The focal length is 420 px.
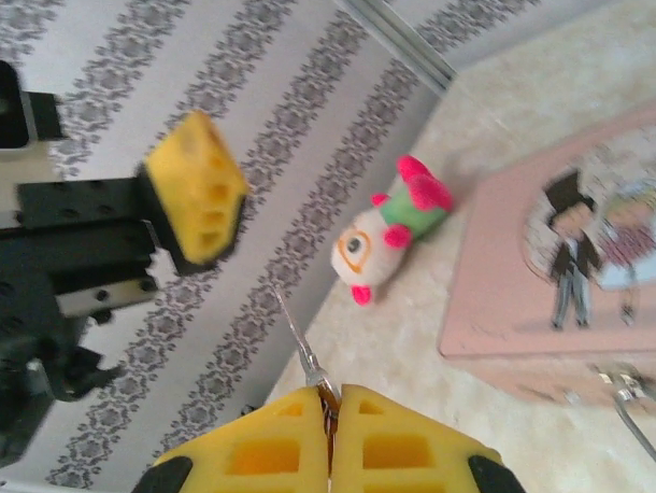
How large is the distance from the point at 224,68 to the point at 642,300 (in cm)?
67.4

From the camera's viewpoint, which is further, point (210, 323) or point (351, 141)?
point (351, 141)

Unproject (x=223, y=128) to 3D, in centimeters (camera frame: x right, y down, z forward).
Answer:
(-17.7, -19.9, 71.2)

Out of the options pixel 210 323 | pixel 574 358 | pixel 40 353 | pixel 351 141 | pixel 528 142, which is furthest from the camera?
pixel 351 141

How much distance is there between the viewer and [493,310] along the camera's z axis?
11.64 inches

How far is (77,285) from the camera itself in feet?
0.62

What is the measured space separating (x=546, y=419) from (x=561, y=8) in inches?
21.19

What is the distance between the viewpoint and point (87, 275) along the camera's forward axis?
191 mm

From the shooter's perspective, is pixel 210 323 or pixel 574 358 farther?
pixel 210 323

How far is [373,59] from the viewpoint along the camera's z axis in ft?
2.60

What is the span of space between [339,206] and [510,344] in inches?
21.94

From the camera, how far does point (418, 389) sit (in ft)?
1.43

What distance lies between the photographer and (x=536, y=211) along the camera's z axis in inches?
12.26

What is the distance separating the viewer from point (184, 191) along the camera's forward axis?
0.18 m

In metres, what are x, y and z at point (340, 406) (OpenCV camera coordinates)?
(0.002, 0.030, 0.080)

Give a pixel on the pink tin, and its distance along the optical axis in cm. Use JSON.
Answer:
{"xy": [495, 279], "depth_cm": 30.9}

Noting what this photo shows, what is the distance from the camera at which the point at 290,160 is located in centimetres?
76.0

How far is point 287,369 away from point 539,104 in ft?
1.77
